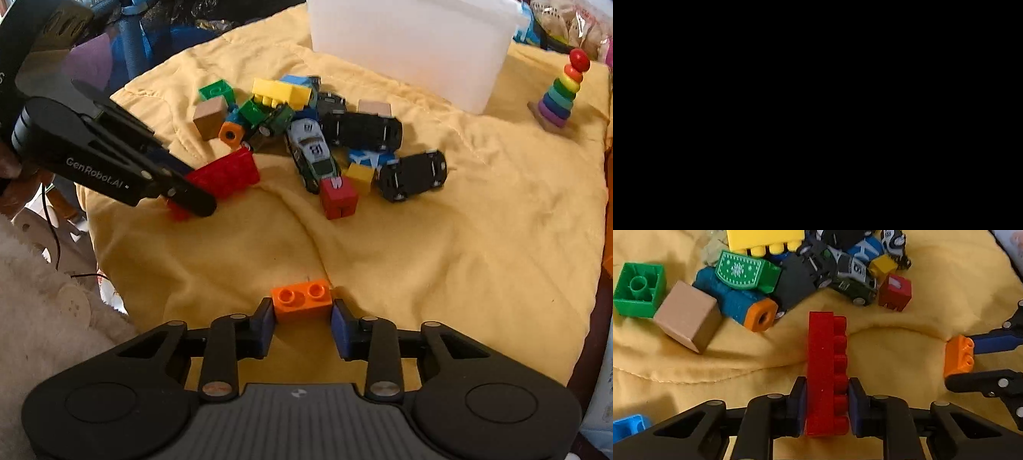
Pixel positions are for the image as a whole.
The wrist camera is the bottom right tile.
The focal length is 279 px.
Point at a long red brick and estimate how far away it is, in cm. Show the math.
Pixel: (826, 370)
Edge pixels: (806, 373), (847, 375)
Size in pixels = √((847 − 806)² + (375 − 373)²) = 41 px
Real size ≈ 2.1 cm
Depth = focal length × real size / size in pixels = 279 × 2.1 / 41 = 14.3 cm
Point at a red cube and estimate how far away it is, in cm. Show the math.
Pixel: (894, 292)
Edge pixels: (889, 308), (902, 276)
Size in pixels = √((902 − 889)² + (308 − 276)²) = 35 px
Real size ≈ 2.6 cm
Depth = focal length × real size / size in pixels = 279 × 2.6 / 35 = 20.7 cm
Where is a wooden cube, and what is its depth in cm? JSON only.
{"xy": [688, 316], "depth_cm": 13.6}
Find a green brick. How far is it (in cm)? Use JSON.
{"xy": [638, 291], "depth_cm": 13.8}
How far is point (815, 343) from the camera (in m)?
0.148
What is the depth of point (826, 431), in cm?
12.8
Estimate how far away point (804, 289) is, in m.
0.177
